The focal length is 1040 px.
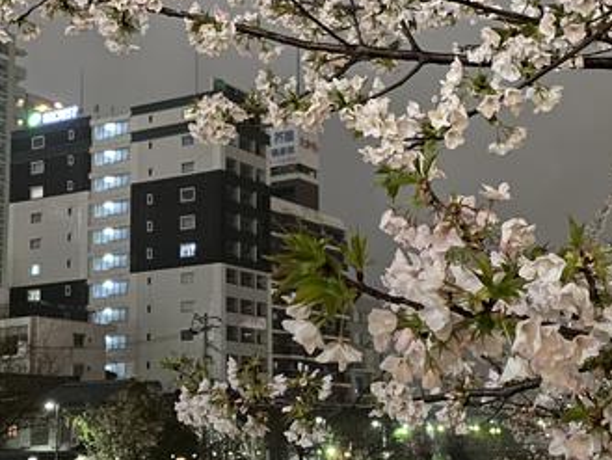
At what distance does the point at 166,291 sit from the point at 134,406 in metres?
35.2

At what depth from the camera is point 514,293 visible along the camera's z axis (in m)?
2.24

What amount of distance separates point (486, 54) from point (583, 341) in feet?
5.04

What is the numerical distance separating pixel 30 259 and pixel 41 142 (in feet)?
29.7

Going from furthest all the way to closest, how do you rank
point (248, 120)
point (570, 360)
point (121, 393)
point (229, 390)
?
1. point (121, 393)
2. point (248, 120)
3. point (229, 390)
4. point (570, 360)

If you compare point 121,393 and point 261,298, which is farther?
point 261,298

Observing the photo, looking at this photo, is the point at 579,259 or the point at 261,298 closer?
the point at 579,259

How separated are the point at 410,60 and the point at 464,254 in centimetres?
134

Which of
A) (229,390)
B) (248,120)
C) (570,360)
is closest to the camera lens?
(570,360)

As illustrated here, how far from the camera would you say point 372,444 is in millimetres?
63079

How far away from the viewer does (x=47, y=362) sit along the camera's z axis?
2079 inches

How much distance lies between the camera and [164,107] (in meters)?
74.2

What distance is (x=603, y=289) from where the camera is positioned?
239 centimetres

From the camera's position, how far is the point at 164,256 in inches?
2754

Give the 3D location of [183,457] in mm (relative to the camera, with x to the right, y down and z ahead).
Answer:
(-4489, 8317, 38118)

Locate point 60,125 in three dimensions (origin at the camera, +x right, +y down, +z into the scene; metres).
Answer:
(-18.62, -7.92, 79.13)

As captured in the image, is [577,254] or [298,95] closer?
[577,254]

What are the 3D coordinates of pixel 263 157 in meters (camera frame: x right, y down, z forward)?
(-3.06, -5.24, 74.89)

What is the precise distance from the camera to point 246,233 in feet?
231

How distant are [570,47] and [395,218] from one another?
37.2 inches

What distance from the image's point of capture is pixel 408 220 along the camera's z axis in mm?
2788

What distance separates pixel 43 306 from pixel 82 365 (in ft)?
18.2

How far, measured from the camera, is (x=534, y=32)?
342 cm
